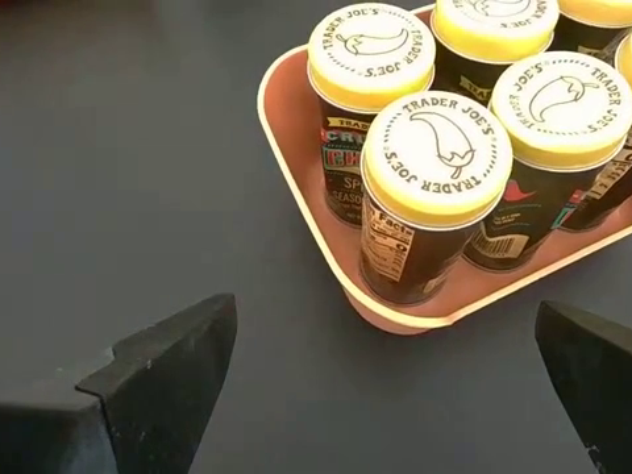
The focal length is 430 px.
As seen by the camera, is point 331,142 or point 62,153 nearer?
point 331,142

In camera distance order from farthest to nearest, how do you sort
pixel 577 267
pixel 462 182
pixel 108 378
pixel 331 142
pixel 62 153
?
pixel 62 153 → pixel 577 267 → pixel 331 142 → pixel 462 182 → pixel 108 378

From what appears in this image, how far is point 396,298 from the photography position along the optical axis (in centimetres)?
21.4

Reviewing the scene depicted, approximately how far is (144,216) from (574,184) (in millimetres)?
227

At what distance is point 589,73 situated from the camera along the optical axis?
149mm

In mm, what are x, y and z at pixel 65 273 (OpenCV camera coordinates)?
(-139, 20, 248)

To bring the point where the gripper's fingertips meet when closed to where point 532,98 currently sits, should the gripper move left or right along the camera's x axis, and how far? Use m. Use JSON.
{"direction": "right", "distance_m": 0.060}

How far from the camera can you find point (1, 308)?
0.240m

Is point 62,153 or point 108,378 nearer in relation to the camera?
point 108,378

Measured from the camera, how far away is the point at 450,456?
0.192 m

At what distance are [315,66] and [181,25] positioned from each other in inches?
8.92

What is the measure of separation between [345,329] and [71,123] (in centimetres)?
23.0

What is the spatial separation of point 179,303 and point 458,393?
0.500ft

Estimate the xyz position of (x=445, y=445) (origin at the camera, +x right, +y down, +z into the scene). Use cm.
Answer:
(6.1, 9.8, 19.5)

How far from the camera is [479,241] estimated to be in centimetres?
20.5

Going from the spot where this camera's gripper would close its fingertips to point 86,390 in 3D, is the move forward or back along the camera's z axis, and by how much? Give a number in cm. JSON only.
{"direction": "back", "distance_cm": 4.6}

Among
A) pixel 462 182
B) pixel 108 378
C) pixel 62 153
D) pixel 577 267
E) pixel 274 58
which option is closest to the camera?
pixel 108 378

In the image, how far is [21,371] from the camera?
0.224 metres

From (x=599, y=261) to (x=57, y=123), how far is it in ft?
1.157

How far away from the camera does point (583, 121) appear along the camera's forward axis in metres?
0.140

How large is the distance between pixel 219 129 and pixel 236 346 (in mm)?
145

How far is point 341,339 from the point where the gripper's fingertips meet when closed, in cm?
11.8

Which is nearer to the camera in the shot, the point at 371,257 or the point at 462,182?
the point at 462,182

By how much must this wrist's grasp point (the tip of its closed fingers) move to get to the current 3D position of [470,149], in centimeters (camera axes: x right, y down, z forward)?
(3.1, -4.8, 2.7)

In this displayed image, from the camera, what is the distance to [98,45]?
329 millimetres

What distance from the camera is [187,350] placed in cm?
8.1

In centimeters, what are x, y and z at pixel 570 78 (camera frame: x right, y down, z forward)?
(9.4, -5.9, 15.0)
